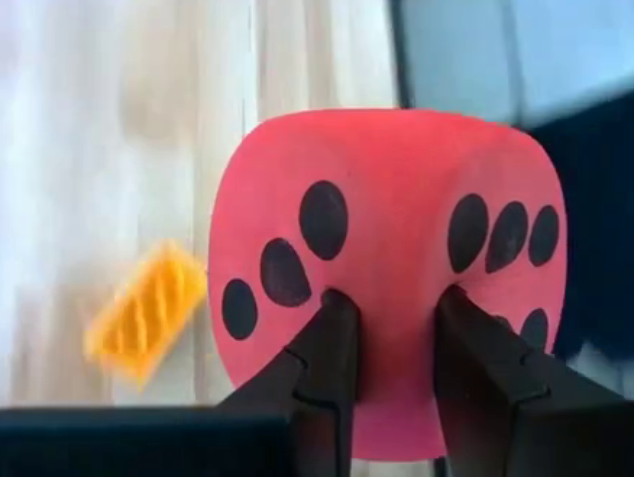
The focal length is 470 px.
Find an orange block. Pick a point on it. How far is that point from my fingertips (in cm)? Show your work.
Where the fingertips would meet: at (393, 306), depth ~ 11.0 cm
Orange block: at (132, 334), depth ~ 23.1 cm
Forward = object depth - fingertip depth = 23.1 - 11.0 = 12.1 cm
Right of the fingertips ~ -11.8 cm
Down from the fingertips ~ 3.5 cm
Distance = sqrt(forward**2 + right**2 + down**2) = sqrt(12.1**2 + (-11.8)**2 + 3.5**2) = 17.3 cm
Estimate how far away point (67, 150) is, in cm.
24.6
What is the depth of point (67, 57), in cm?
25.5
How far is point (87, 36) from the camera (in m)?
0.263
